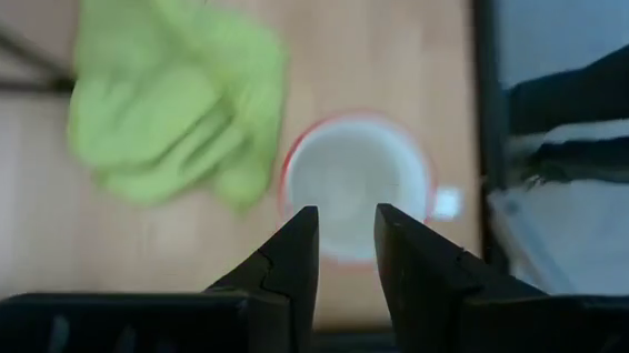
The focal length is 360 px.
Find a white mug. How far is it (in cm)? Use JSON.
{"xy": [355, 167], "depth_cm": 20.9}
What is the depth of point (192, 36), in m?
0.273
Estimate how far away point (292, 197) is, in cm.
19.4
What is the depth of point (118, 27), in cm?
28.7
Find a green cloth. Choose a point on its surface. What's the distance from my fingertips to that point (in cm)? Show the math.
Where the fingertips would meet: at (339, 221), depth ≈ 11.0 cm
Green cloth: at (180, 92), depth ≈ 26.2 cm
Ahead = object depth - fingertip depth = 26.2 - 11.0 = 15.2 cm
Right of the fingertips ≈ -10.1 cm
Down from the fingertips ≈ -6.7 cm
Distance = √(ahead² + right² + down²) = √(15.2² + (-10.1)² + (-6.7)²) = 19.4 cm
